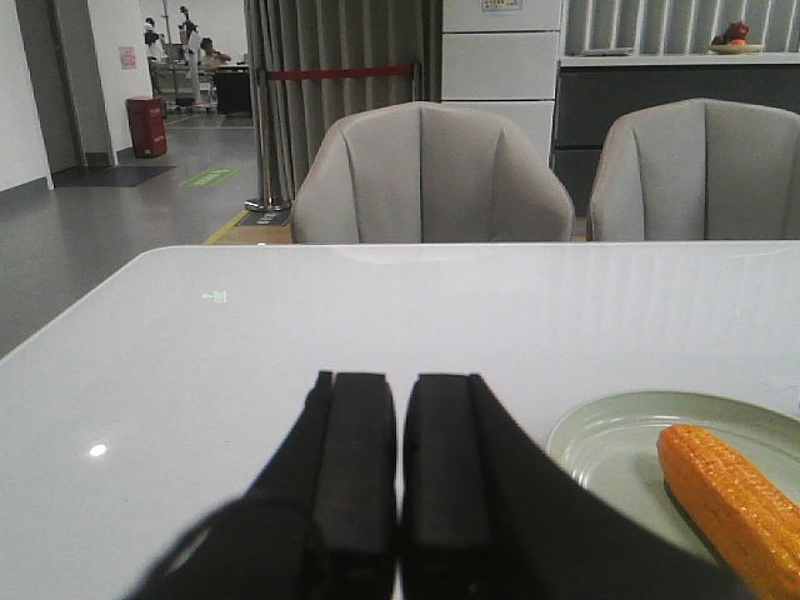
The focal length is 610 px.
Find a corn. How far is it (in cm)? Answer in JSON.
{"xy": [748, 519], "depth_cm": 30.2}
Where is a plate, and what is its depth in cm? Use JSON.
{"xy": [604, 440], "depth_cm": 41.8}
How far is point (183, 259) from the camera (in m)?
0.83
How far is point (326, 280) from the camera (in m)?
0.75
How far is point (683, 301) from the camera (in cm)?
67.0
